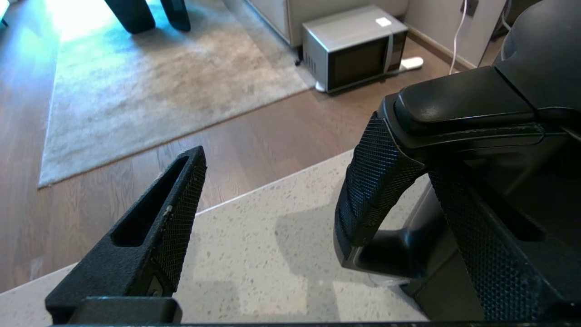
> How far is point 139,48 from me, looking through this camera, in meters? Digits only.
2.19
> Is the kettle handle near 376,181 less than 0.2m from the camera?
Yes
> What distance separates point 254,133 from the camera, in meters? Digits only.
1.55
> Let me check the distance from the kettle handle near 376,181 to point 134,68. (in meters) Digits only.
2.33
